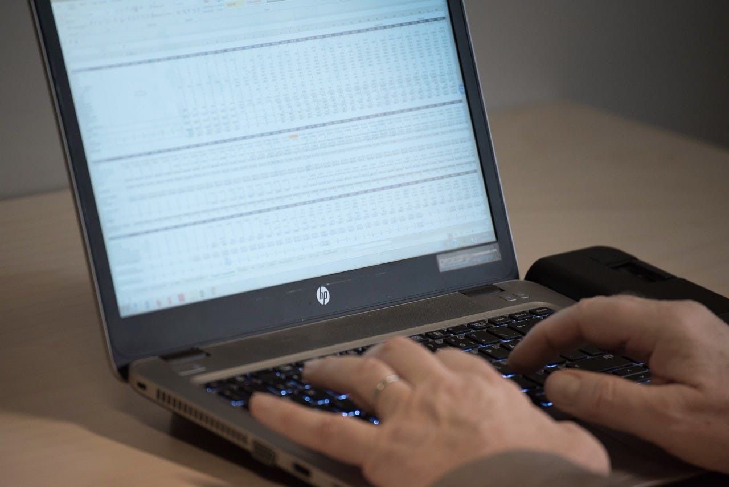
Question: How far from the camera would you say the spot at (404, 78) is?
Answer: The camera is 76.2 cm from the spot at (404, 78).

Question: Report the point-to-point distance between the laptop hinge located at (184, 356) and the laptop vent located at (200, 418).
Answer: The distance is about 6.5 cm.

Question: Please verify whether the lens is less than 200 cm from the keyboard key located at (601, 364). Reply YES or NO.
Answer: YES

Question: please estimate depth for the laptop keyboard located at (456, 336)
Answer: Approximately 70.4 cm.

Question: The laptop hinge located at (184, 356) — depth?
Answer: Roughly 68.0 cm from the viewpoint.

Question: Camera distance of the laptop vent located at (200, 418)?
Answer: Approximately 62.3 cm.

